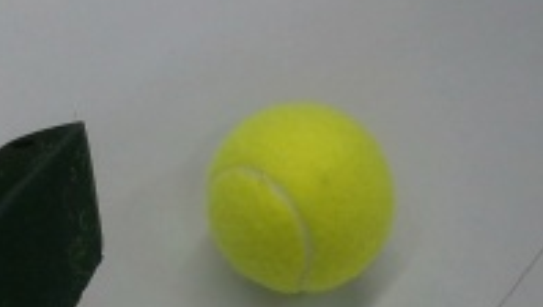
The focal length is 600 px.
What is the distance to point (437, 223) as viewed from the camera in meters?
0.25

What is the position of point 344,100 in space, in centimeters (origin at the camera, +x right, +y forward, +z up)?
(3.5, 28.7, 2.5)

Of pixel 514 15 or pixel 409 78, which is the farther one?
pixel 514 15

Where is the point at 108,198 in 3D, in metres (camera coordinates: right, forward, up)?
(-0.066, 0.243, -0.019)

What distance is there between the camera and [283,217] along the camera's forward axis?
0.18 m

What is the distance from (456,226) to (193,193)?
0.11 meters

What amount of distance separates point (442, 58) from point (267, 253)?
6.87 inches

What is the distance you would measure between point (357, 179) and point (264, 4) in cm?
16.5

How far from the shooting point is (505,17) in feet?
1.11

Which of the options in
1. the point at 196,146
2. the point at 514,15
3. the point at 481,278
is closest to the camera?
the point at 481,278

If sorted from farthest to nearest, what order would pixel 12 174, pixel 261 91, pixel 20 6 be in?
pixel 20 6 > pixel 261 91 > pixel 12 174

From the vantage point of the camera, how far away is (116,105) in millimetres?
273

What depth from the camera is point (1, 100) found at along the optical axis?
27.0cm

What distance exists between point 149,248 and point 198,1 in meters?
0.15

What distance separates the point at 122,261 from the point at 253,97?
101 millimetres

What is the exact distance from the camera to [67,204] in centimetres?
9.1

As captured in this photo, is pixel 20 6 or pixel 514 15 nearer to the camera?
pixel 20 6

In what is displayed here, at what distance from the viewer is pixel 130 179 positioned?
24.9cm

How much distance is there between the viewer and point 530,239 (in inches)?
9.77

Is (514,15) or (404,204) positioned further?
(514,15)

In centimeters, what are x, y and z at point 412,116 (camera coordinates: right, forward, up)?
(6.8, 28.6, 1.7)

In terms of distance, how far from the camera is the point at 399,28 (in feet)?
1.06

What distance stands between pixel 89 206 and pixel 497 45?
28.0 cm
